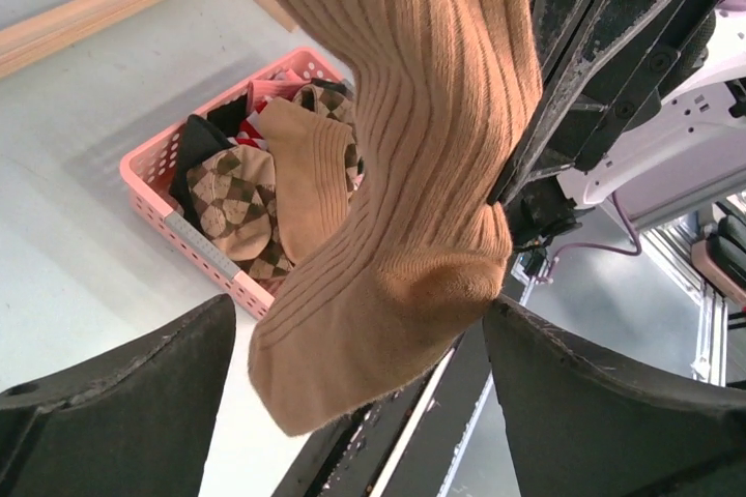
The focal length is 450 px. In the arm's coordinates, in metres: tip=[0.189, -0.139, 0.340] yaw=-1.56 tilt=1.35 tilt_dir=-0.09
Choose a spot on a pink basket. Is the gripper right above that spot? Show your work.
Pink basket: at (148, 163)
Going straight down, the gripper lands at: (358, 303)
Error right in the picture: about -0.094 m
Error up in the picture: about 0.211 m
Picture right, in the arm's axes = (cos(yaw), sin(yaw)) = (cos(-1.56), sin(-1.56)) = (0.011, -1.000)
Picture up, in the arm's axes = (-sin(yaw), cos(yaw)) = (1.000, 0.011)
Move = error right * picture right + error up * picture up = -0.094 * (0.011, -1.000) + 0.211 * (1.000, 0.011) = (0.210, 0.096) m
Target = tip + move = (0.189, -0.139) + (0.210, 0.096) = (0.399, -0.043) m
Length of the move = sqrt(0.210^2 + 0.096^2) = 0.231 m
Lined up (within 0.02 m)? 0.231 >= 0.02, so no
